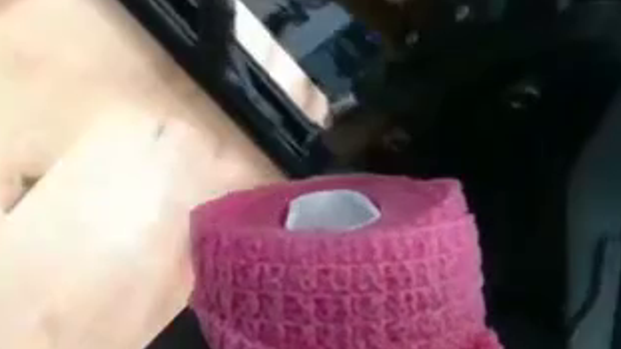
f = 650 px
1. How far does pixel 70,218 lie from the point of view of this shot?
Approximately 350 mm
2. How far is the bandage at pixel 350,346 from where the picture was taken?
Approximately 69 mm
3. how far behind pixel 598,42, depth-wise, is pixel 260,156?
Approximately 438 mm
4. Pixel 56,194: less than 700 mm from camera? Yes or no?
Yes
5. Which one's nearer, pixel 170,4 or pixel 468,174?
Pixel 468,174
